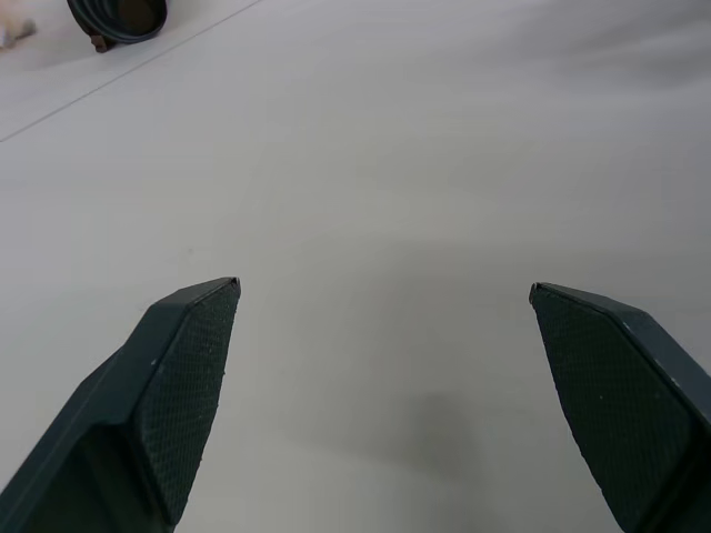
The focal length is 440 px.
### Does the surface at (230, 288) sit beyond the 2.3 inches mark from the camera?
yes

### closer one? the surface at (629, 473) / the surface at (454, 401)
the surface at (629, 473)

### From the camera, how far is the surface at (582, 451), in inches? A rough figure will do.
3 inches

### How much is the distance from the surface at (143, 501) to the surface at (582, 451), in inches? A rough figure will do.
3 inches

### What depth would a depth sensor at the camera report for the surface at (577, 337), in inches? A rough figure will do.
3 inches

